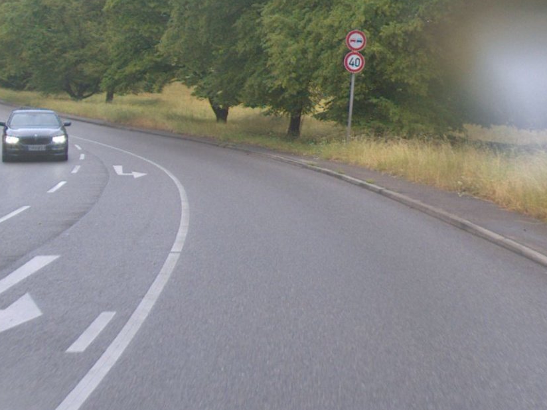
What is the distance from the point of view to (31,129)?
110ft

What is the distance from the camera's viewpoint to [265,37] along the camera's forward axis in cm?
4374

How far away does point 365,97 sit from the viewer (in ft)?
115

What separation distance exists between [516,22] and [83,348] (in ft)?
98.0

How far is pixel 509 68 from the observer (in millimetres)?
34428

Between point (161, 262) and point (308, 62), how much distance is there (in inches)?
989

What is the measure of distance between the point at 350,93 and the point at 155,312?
89.1 feet

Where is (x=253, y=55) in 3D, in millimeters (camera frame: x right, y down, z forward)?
(-820, -5903, 44726)

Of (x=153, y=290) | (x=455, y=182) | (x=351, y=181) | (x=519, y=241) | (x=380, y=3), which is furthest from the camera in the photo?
(x=380, y=3)

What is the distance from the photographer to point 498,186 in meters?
18.4

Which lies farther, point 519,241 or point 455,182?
point 455,182

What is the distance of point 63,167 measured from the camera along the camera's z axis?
30307 millimetres

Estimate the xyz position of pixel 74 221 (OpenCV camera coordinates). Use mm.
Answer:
(-2878, 213, 16355)

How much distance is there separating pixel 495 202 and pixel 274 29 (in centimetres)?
2266

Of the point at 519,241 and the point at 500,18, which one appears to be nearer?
the point at 519,241

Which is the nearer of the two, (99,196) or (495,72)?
(99,196)

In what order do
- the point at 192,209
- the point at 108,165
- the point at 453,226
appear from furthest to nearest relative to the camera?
the point at 108,165, the point at 192,209, the point at 453,226

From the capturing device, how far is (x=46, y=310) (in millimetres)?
9133

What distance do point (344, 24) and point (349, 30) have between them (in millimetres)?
324

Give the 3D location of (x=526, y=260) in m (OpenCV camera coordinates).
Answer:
(2.71, 0.58, 11.40)

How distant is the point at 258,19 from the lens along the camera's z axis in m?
44.7

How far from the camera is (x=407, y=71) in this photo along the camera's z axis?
33864mm

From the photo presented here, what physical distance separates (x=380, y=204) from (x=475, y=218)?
9.90ft
